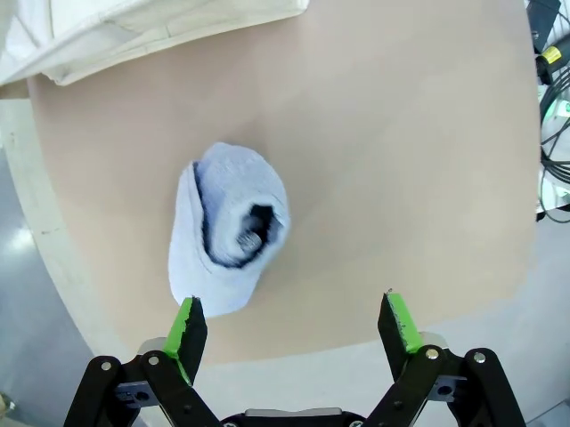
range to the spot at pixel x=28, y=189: 1195 millimetres.
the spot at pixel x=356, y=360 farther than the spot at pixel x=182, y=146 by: 1235 millimetres.
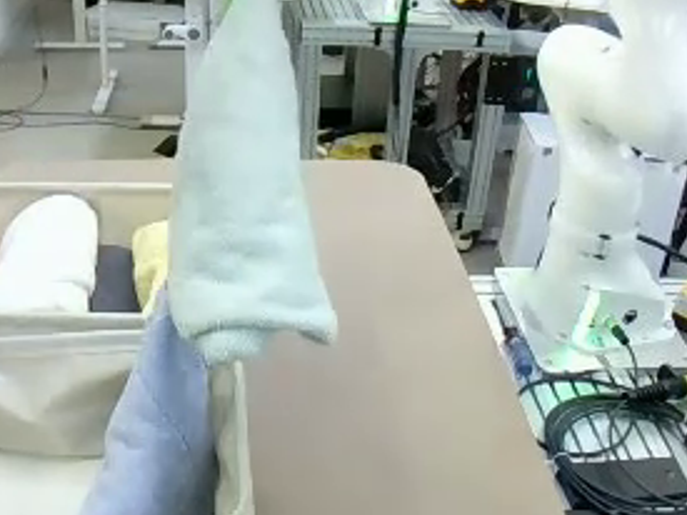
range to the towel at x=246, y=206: 477 millimetres.
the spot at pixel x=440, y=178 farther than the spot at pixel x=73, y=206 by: 2132 millimetres.
